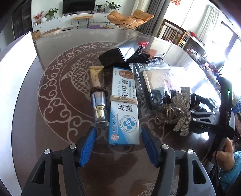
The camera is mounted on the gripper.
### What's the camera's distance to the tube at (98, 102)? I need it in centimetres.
13.4 cm, roughly.

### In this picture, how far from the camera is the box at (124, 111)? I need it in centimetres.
Looks like 12.4 cm.

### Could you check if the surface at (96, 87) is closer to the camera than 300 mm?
Yes.

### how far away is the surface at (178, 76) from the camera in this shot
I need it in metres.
Its depth is about 0.204 m.

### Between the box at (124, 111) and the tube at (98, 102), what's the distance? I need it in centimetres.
Close to 4.0 cm.

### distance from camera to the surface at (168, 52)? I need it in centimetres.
Depth: 34.9 cm.

